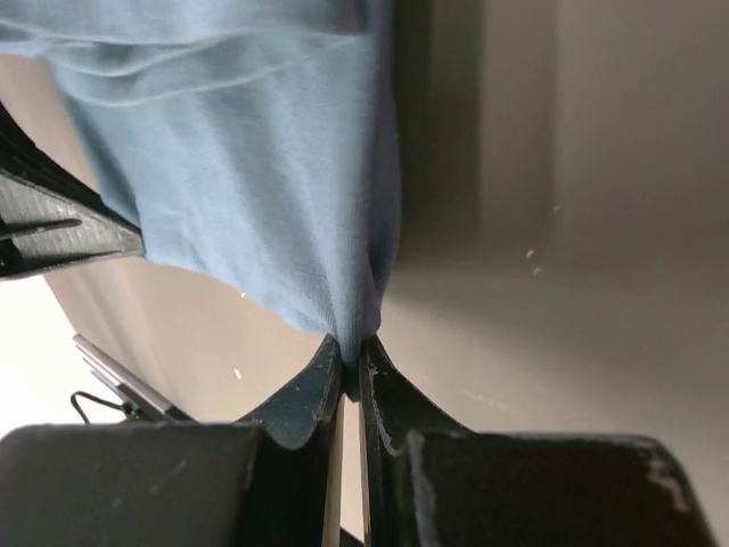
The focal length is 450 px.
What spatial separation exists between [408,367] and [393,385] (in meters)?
0.09

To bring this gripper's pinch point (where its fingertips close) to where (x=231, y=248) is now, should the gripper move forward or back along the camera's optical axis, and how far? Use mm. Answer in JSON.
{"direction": "forward", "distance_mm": 67}

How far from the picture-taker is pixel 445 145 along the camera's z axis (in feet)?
0.40

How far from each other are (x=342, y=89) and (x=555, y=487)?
0.12m

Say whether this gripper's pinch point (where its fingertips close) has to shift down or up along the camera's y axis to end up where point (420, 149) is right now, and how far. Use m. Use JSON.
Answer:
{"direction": "up", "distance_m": 0.057}

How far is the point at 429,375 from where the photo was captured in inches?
6.79

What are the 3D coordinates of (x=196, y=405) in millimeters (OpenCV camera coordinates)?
(-163, 124, 431)

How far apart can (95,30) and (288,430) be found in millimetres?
220

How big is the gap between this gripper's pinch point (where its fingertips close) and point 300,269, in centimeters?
4.3

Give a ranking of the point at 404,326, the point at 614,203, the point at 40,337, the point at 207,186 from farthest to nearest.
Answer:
the point at 40,337 > the point at 207,186 > the point at 404,326 > the point at 614,203

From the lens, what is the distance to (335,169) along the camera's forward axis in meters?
0.14

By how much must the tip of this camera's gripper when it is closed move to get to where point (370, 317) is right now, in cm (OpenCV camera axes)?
(0.6, -0.8, -1.1)

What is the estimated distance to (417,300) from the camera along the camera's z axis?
15.7cm

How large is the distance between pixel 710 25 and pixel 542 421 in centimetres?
11.3

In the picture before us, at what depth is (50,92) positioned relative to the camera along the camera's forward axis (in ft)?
1.00

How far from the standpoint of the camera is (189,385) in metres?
0.41

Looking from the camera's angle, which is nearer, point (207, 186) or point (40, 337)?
point (207, 186)

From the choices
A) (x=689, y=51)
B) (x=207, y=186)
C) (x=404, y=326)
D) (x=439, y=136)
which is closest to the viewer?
(x=689, y=51)

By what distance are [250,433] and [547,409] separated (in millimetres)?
131

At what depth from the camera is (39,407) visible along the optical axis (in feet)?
2.51

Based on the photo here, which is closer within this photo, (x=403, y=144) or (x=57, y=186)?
(x=403, y=144)

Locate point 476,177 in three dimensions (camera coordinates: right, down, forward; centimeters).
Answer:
(3.0, -2.7, 12.0)

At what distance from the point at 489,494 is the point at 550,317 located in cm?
10.4

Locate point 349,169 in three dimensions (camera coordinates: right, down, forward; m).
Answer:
(-0.005, -0.033, 0.135)

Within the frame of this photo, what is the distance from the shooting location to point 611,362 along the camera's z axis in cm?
11.9

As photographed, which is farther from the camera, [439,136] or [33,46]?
[33,46]

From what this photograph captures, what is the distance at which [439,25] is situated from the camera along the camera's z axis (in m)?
0.11
